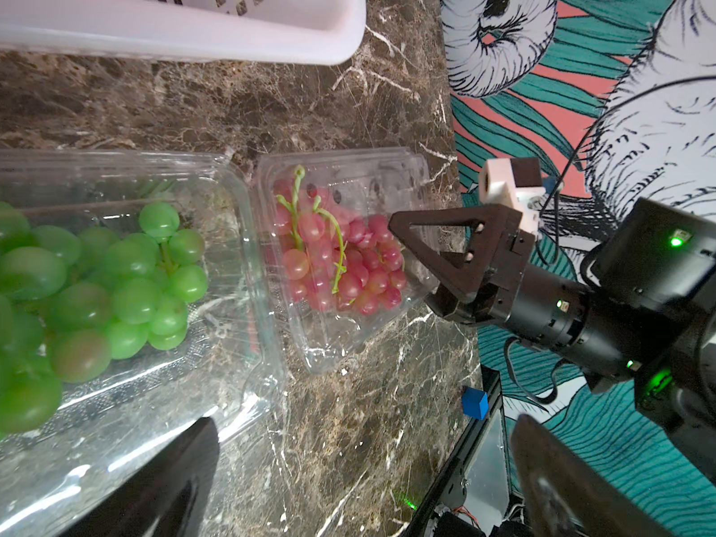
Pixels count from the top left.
the container located at x=21, y=485 lateral position vs fingertips - left: 6.3 inches
required lateral move for the white basket located at x=203, y=30 - left
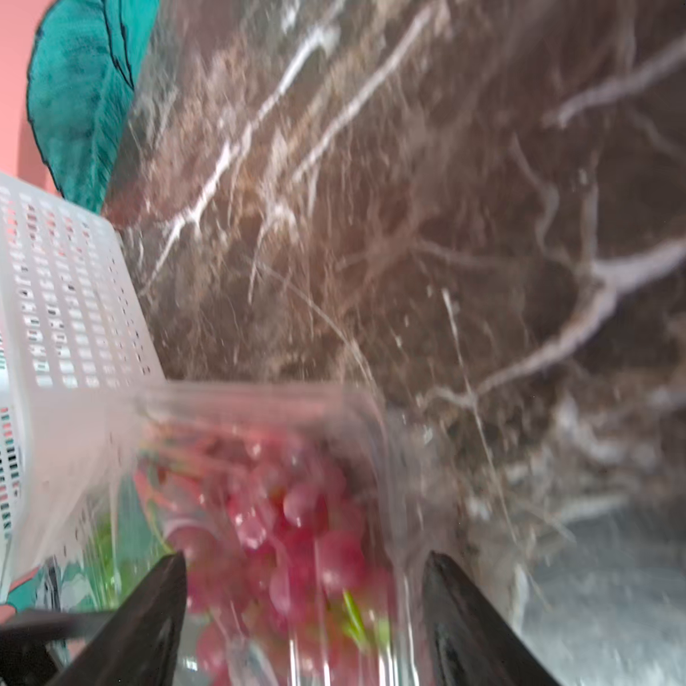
the white basket located at x=48, y=279 lateral position vs fingertips - left: 6.9 inches
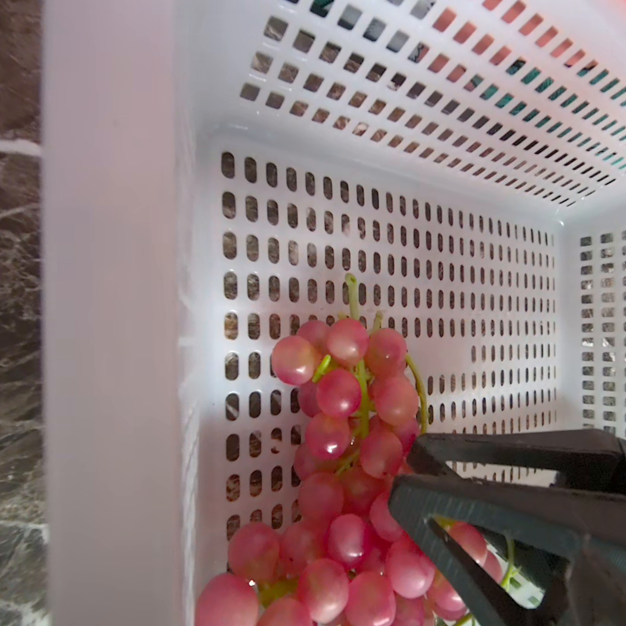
the white basket located at x=351, y=160 lateral position vs fingertips - left: 0.4 inches
